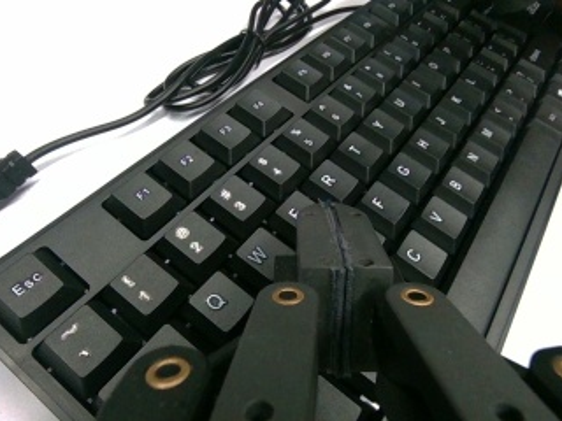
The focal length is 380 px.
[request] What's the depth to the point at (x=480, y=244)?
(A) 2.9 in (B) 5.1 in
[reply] B
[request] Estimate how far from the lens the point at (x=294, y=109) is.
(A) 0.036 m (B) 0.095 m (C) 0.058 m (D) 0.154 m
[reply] D
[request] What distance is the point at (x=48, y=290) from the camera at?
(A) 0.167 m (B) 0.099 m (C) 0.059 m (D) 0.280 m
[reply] B
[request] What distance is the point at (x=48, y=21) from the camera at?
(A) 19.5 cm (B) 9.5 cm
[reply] A
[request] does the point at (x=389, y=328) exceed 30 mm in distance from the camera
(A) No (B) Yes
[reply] B
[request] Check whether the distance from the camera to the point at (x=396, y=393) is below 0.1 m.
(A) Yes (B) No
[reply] A
